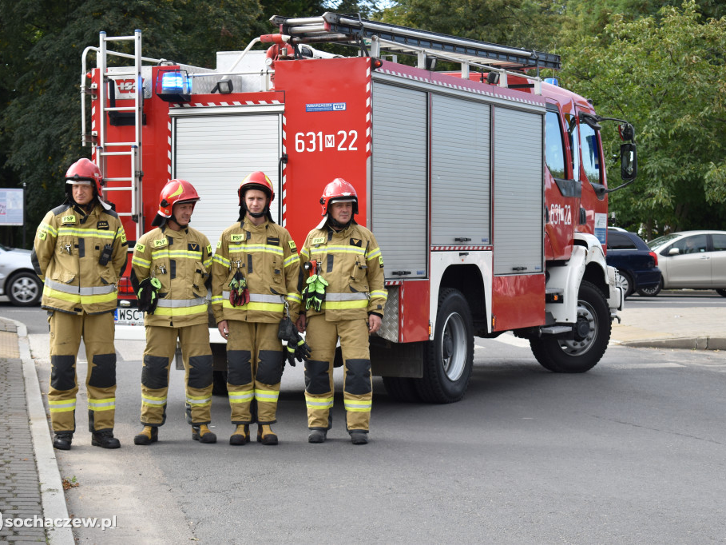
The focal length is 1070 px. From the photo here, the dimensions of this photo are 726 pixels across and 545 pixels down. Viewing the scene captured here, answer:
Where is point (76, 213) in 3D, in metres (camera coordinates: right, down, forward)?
(-2.00, -0.41, 7.48)

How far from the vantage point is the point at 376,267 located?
7906 millimetres

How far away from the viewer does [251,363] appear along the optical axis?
778 cm

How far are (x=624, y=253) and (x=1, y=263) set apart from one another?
1305cm

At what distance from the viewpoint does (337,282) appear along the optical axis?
307 inches

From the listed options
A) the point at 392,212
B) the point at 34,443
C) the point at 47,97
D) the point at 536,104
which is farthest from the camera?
the point at 47,97

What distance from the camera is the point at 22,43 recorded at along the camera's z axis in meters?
28.4

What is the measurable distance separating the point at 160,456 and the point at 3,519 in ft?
6.65

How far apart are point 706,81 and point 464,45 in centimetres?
2057

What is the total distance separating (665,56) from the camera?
97.9ft

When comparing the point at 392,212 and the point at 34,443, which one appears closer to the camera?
the point at 34,443

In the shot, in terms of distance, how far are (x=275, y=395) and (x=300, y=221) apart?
154cm

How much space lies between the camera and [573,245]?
12089mm

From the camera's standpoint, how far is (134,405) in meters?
9.44

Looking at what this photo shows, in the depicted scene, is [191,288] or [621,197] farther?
[621,197]

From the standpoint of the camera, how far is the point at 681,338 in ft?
48.3

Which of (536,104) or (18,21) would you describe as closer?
(536,104)

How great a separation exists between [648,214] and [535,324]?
20026 millimetres

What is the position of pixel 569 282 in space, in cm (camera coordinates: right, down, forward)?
(225, 11, 1172)

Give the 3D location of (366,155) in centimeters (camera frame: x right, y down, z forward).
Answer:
(3, -91, 836)

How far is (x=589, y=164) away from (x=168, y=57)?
14285mm

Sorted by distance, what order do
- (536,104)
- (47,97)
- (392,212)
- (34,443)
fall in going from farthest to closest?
(47,97)
(536,104)
(392,212)
(34,443)

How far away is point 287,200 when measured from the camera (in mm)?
8634
